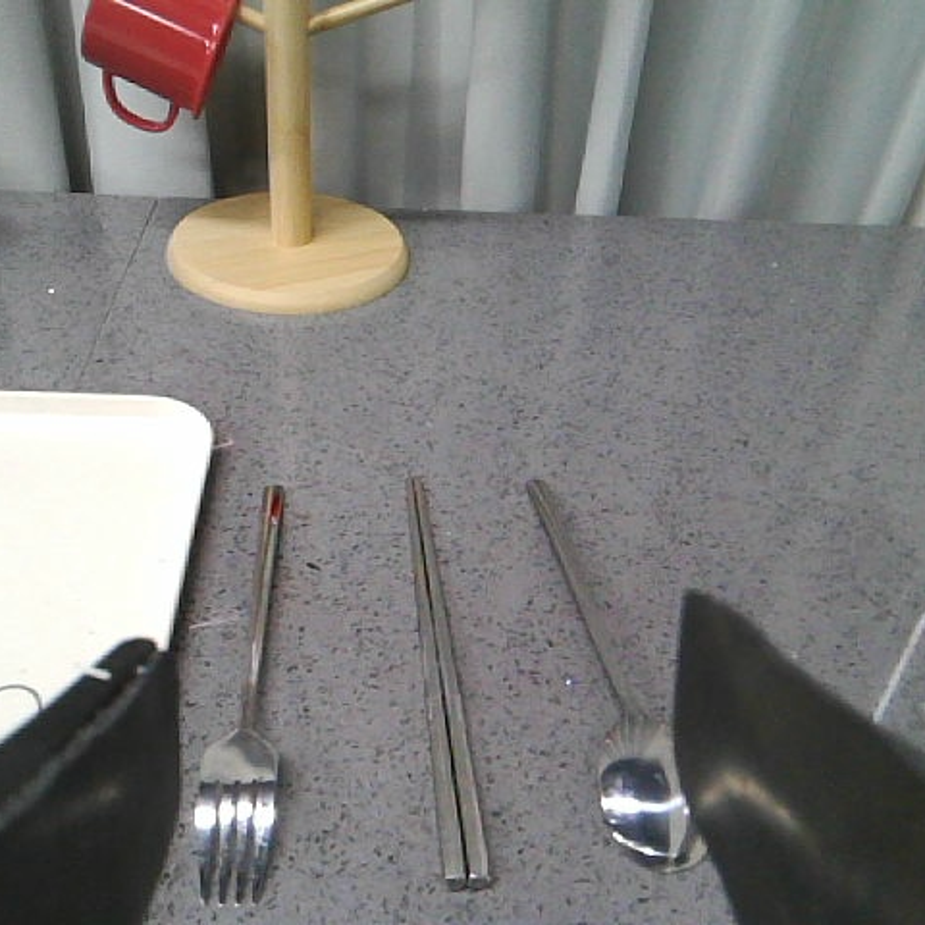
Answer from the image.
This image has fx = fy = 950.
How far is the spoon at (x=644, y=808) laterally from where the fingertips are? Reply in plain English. The horizontal offset in the image from the tool tip to the spoon at (x=644, y=808) is 6.9 cm to the right.
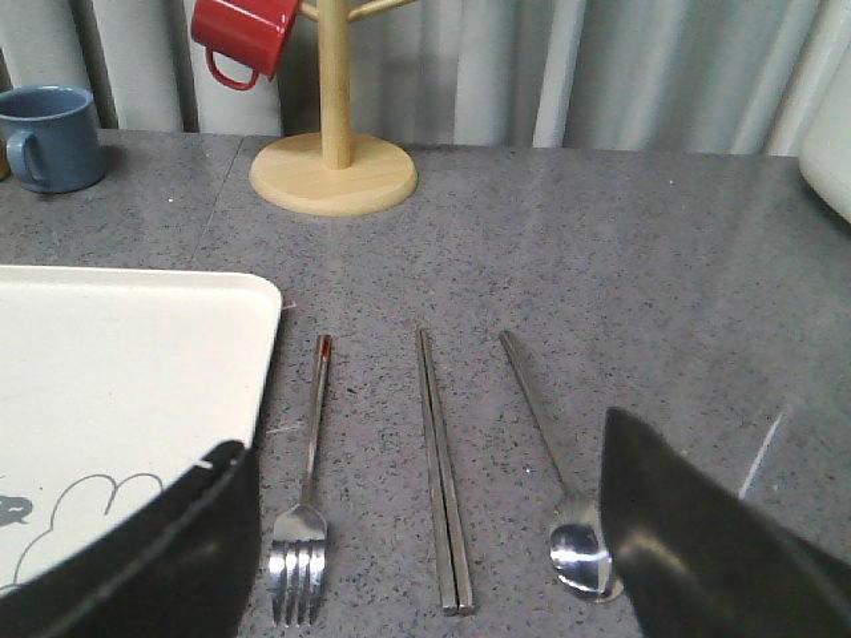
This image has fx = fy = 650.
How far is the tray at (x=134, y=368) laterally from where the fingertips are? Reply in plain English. The horizontal offset in the image from the tool tip to the tray at (x=134, y=368) is 17.3 cm to the left.
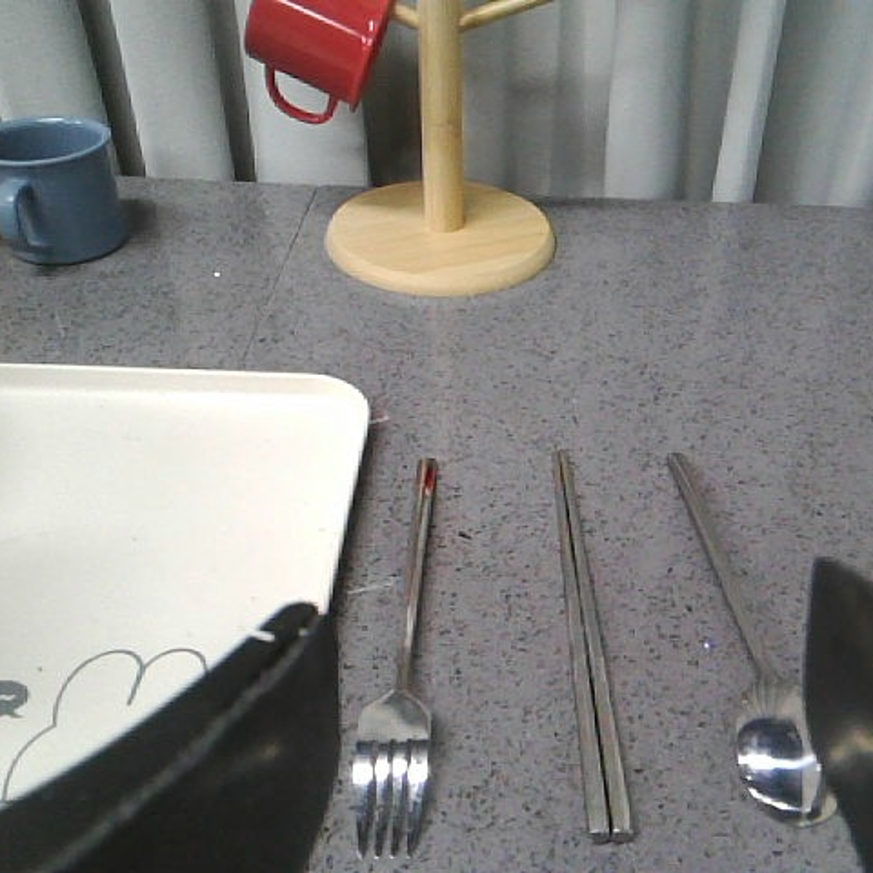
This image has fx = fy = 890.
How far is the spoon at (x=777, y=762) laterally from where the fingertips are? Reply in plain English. The horizontal offset in the image from the tool tip to the spoon at (x=777, y=762) is 6.9 cm to the right.
